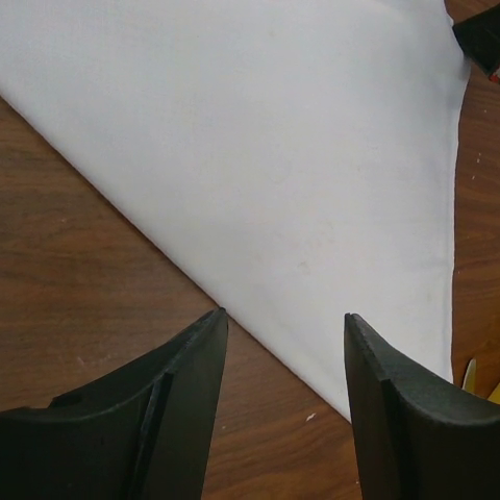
What's the lateral misalignment of the cloth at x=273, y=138 relative to the jaws, in cm?
Answer: 1.4 to the left
What's the along-axis gap between the gripper tips and the cloth, in cm?
Answer: 16.8
